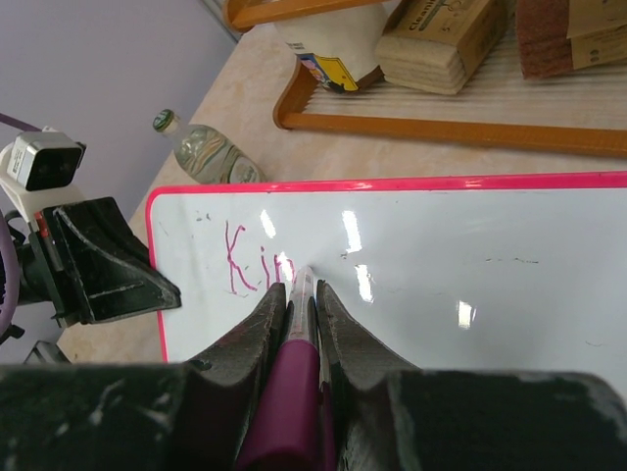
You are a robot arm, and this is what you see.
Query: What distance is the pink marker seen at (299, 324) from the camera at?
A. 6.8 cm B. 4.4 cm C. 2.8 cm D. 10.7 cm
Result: D
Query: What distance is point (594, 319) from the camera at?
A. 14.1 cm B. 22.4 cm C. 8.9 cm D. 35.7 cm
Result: A
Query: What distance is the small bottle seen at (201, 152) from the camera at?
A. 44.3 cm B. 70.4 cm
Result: A
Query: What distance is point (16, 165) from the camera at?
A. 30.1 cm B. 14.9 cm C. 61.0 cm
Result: A
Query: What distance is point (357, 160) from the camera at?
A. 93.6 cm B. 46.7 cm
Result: B
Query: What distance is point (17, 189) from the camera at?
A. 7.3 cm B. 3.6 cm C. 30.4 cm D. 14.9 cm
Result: C
